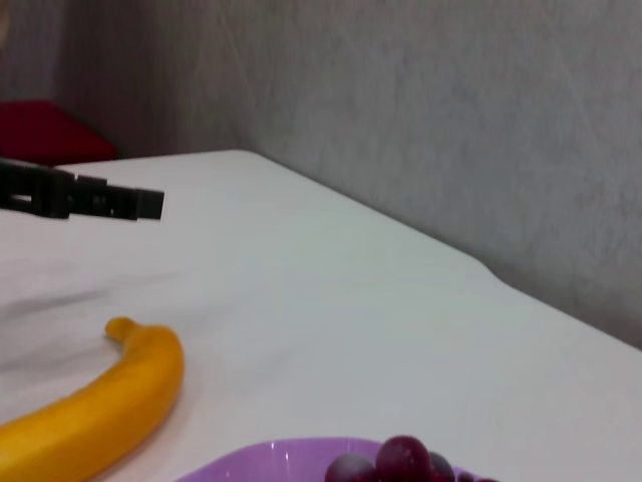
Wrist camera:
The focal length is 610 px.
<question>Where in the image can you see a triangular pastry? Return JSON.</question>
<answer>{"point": null}</answer>
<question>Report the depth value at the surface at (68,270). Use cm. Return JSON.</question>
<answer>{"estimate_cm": 48.7}</answer>
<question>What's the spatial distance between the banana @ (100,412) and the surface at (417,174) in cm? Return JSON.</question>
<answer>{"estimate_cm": 48.3}</answer>
